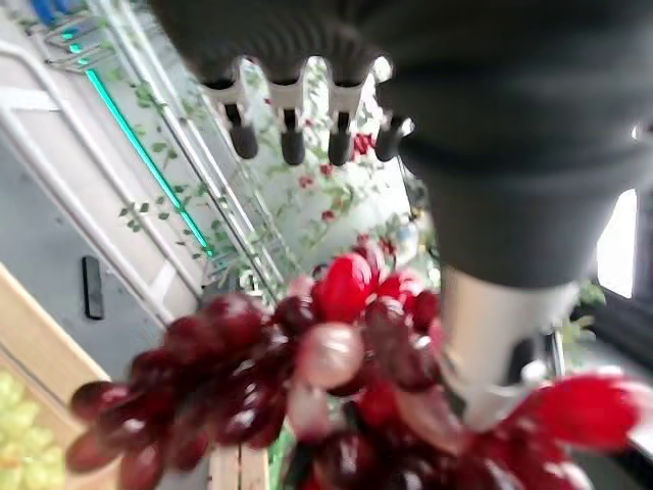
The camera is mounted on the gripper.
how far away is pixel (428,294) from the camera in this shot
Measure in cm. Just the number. 12.1
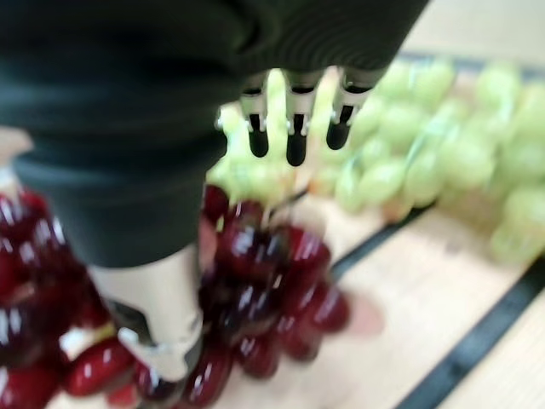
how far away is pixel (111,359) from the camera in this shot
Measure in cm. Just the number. 10.4
